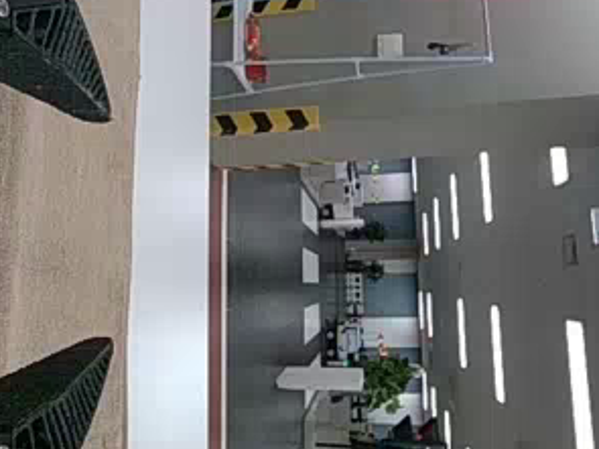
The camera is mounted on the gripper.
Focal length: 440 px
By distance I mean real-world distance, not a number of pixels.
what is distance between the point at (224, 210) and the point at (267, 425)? 2.3 m
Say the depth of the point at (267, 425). 4.2 m
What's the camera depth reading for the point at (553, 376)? 4.2 m
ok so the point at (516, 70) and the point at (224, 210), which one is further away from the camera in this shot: the point at (224, 210)
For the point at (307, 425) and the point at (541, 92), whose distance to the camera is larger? the point at (307, 425)
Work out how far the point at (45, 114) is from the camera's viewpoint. 0.3 m
